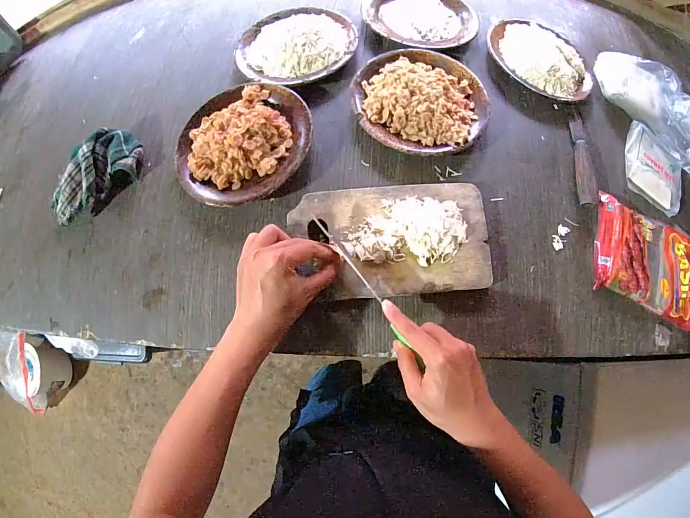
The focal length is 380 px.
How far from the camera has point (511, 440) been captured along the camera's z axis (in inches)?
12.04

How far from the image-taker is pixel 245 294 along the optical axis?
1.210 ft

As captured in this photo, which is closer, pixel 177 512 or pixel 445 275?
pixel 177 512

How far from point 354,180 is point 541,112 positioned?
1.033 feet

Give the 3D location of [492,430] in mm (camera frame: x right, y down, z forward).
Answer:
(141, 160, 308)

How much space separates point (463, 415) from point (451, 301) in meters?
0.153

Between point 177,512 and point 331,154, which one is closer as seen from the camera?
point 177,512

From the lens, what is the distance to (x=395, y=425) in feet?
1.377

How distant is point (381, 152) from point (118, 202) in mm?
387

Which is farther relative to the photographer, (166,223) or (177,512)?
(166,223)

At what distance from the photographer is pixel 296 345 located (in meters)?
0.441

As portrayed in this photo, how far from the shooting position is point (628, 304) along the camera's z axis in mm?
417

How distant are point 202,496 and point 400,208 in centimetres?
38.1

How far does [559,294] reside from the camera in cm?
42.9

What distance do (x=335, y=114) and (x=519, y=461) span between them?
47.5 centimetres

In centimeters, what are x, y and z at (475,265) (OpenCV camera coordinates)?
(15.3, 0.5, 42.1)

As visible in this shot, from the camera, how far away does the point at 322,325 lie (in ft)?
1.427

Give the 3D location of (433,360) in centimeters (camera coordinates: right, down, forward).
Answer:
(8.1, 9.1, 32.5)

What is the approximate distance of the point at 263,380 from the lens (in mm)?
1353

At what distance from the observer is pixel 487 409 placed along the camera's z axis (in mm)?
317

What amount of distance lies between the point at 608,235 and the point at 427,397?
348 mm
